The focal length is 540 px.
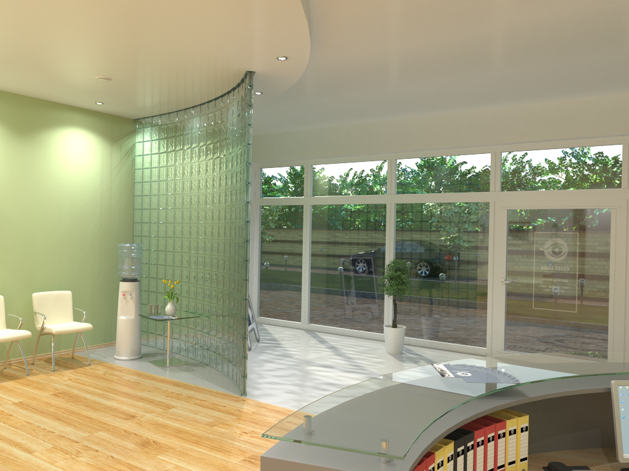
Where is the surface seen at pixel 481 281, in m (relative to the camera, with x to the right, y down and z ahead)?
(2.40, 0.67, 7.82)

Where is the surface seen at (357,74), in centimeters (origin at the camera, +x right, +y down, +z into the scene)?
(49, -182, 614)

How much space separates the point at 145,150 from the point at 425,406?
23.3 ft

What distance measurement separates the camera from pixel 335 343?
27.7ft

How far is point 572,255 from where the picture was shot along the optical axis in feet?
23.4

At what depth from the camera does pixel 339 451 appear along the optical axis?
154 centimetres

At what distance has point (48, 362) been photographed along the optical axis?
22.4 ft

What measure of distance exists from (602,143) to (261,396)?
5.24m

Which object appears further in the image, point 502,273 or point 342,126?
point 342,126

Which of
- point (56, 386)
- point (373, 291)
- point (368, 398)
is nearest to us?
point (368, 398)

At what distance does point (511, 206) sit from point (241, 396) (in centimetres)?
451

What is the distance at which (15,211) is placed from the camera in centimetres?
677

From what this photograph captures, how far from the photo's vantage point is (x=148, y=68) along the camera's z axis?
559cm

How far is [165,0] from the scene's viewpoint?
3924 mm

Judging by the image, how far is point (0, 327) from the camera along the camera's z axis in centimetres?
641

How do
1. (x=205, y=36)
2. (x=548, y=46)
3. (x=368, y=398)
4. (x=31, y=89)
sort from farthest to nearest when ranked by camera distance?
1. (x=31, y=89)
2. (x=548, y=46)
3. (x=205, y=36)
4. (x=368, y=398)

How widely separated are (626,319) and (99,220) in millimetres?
7097

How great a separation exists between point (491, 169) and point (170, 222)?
4.60 m

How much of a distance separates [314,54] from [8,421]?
14.5 feet

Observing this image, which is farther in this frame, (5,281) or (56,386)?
(5,281)

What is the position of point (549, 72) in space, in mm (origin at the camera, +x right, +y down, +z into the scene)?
(2544, -1773, 5899)

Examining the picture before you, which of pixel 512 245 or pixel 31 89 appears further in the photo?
pixel 512 245

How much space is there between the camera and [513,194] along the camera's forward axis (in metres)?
7.55
